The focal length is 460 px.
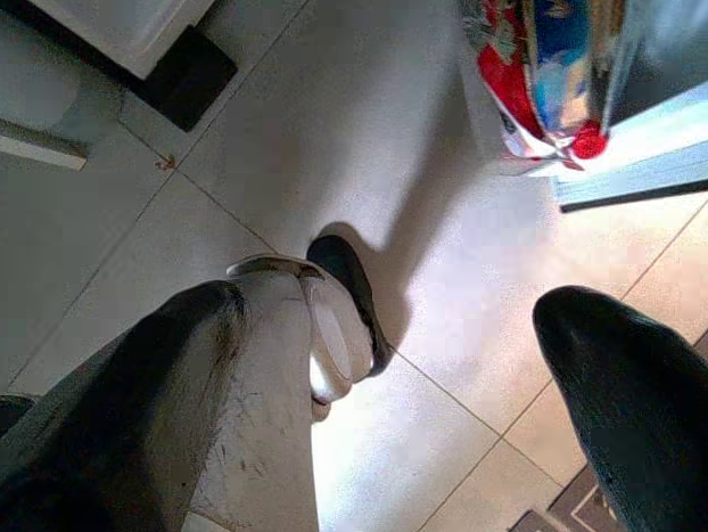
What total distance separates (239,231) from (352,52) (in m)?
0.277

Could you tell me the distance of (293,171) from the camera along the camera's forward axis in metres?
0.613

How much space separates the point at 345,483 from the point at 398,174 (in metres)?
0.434

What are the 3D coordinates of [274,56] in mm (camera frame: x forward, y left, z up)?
(600, 104, 275)

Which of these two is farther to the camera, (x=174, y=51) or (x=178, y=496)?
(x=174, y=51)

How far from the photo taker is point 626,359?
2.86 inches

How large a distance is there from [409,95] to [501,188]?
0.169m

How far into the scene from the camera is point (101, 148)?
623mm

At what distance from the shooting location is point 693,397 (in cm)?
6.3

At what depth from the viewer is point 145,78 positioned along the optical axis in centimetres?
57.0

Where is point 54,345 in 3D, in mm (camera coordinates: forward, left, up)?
(646, 420, -111)

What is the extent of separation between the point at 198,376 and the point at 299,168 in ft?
1.824

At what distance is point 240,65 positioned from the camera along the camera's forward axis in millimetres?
603

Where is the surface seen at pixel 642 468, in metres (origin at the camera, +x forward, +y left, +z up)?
(0.070, -0.043, -0.030)

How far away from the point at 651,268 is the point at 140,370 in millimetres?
678

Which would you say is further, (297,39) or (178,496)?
(297,39)

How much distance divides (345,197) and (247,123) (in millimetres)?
163

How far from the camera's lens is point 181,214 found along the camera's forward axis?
0.627 meters

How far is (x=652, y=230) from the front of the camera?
0.593 meters

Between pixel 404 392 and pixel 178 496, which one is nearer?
pixel 178 496

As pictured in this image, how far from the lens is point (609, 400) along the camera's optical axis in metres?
0.076
